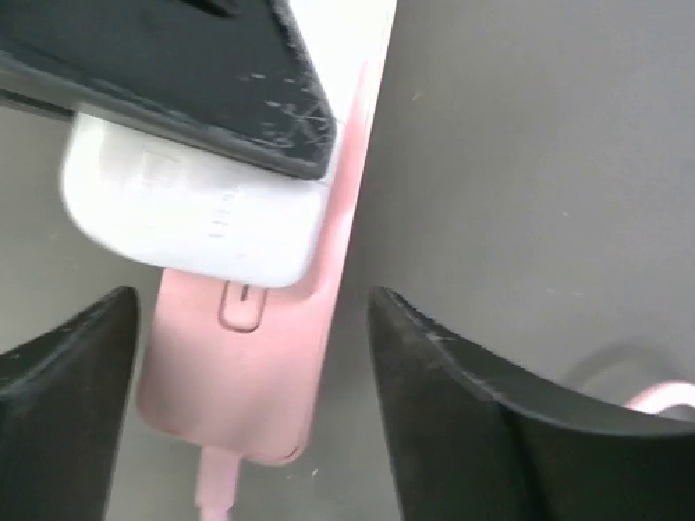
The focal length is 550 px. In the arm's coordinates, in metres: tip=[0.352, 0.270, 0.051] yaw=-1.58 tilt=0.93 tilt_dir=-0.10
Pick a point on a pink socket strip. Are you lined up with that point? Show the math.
Pink socket strip: at (234, 351)
Going straight down, the gripper lands at: (253, 301)
Offset right in the image ≈ -0.007 m
Offset up in the image ≈ -0.010 m
Image right, in the arm's axes = (cos(yaw), sin(yaw)) = (cos(-1.58), sin(-1.58)) = (-0.009, -1.000)
Image up, in the arm's axes = (-sin(yaw), cos(yaw)) = (1.000, -0.009)
Move = offset right × image right + offset up × image up = -0.007 × (-0.009, -1.000) + (-0.010) × (1.000, -0.009) = (-0.010, 0.007) m
New position = tip + move = (0.352, 0.270) + (-0.010, 0.007) = (0.342, 0.277) m
Length of the move = √((-0.010)² + 0.007²) = 0.012 m
Lined up (within 0.02 m)? 0.012 < 0.02, so yes
